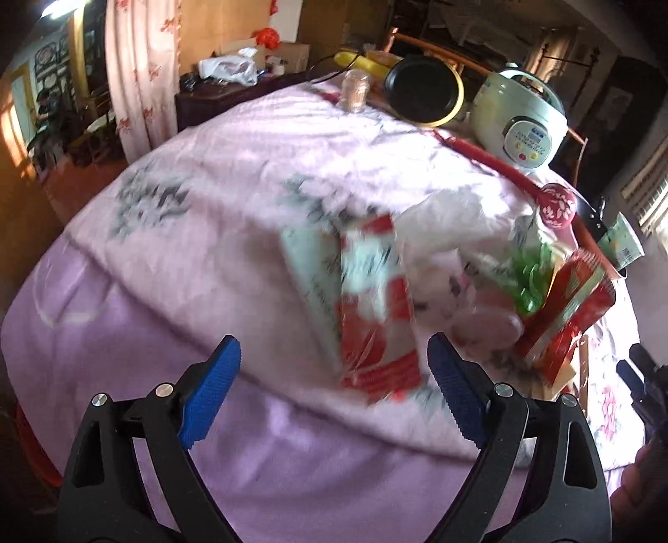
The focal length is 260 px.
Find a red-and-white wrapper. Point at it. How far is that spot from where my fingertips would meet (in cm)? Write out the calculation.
Where the fingertips would meet: pixel (334, 334), depth ≈ 13.1 cm
Red-and-white wrapper: pixel (379, 355), depth ≈ 12.1 cm
Ahead = object depth - fingertip depth = 12.1 - 13.1 = -1.0 cm
Right of the fingertips ≈ 2.2 cm
Down from the fingertips ≈ 0.9 cm
Total distance = √(ahead² + right² + down²) = √((-1.0)² + 2.2² + 0.9²) = 2.6 cm
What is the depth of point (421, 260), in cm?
17.0
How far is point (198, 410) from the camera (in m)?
0.065
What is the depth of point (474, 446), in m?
0.126
